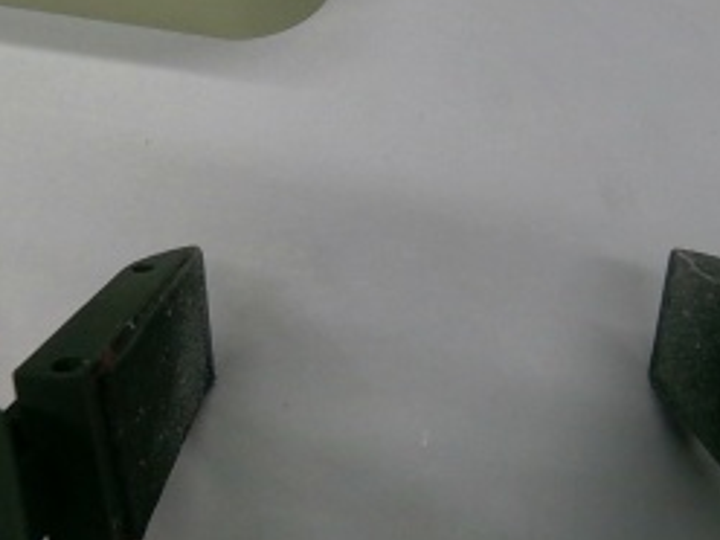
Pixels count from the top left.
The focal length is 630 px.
ok so the point at (436,274) and the point at (512,82), which one is further away from the camera in this shot the point at (512,82)
Distance from the point at (622,509) to the point at (262,335)? 6.2 centimetres
Compare the depth of the point at (262,335) and the point at (283,50). Which is farther? the point at (283,50)
Please tell me the depth of the point at (643,364) as seen from the camera. 10.3 centimetres
Say whether the point at (654,407) is located less than 7 centimetres from the camera that shot this. no
